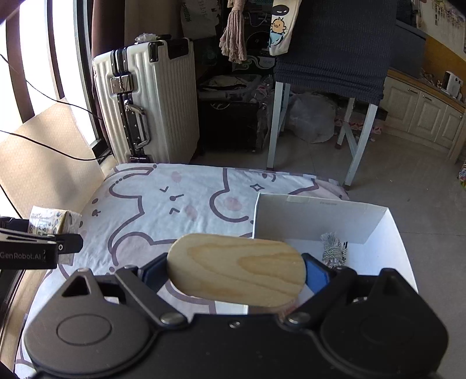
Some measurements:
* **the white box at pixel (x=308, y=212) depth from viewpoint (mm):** 378
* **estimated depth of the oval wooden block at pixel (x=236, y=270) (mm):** 115
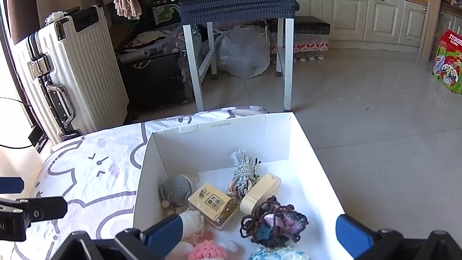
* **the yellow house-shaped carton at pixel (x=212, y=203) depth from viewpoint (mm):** 390
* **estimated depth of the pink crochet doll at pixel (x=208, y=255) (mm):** 309
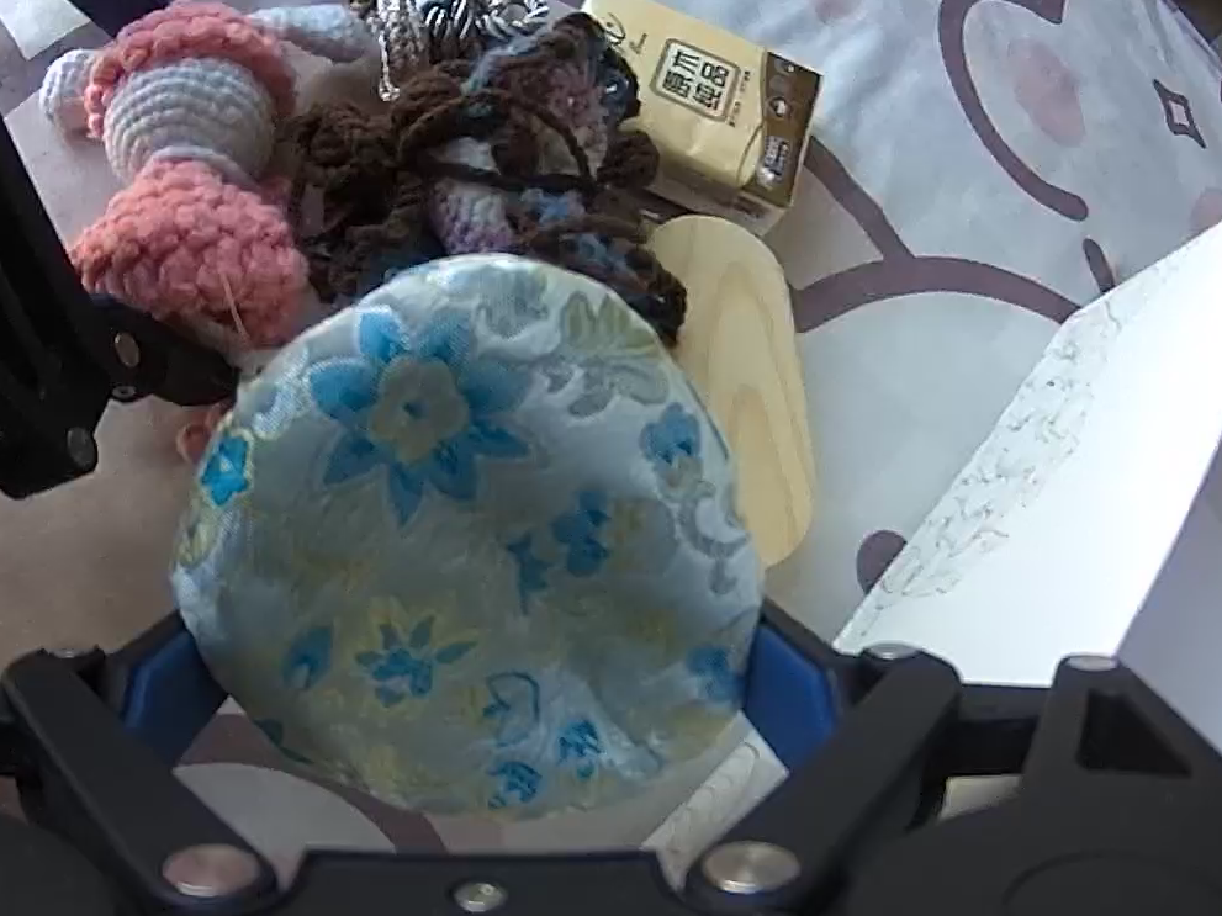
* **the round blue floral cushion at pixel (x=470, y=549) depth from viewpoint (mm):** 113
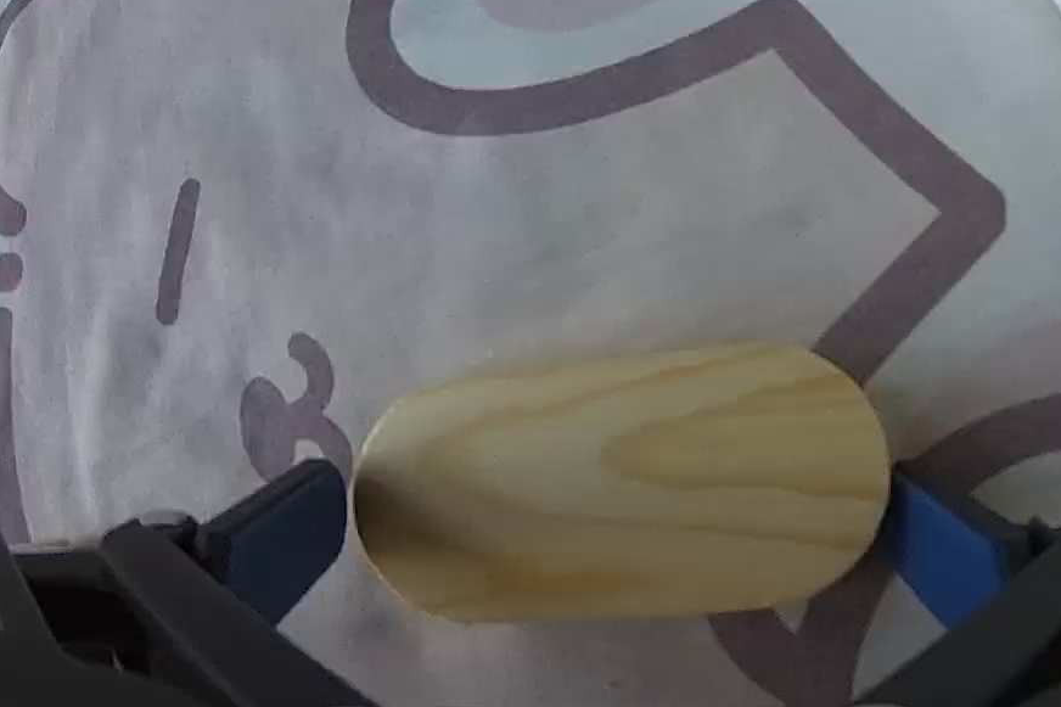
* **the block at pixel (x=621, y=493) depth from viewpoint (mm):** 122
